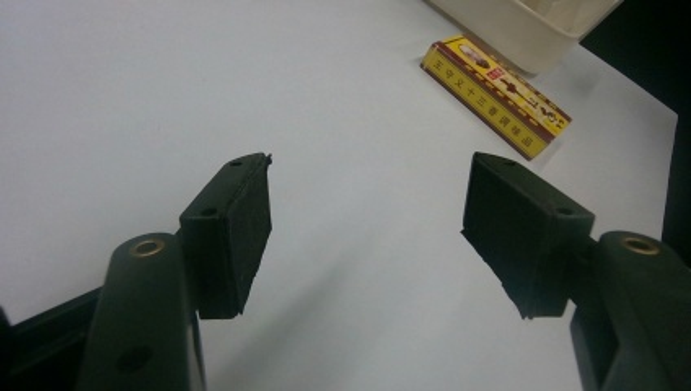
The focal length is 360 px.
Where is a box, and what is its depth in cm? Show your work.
Position in the image: (509, 105)
Endpoints: (438, 42), (551, 141)
Span in pixels = √((551 − 438)² + (141 − 42)²) = 150 px
Real span ≈ 11.7 cm
Distance from the camera = focal length × real span / span in pixels = 360 × 11.7 / 150 = 28.1 cm
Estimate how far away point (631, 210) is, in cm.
28.8
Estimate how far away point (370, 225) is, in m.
0.18
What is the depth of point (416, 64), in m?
0.30
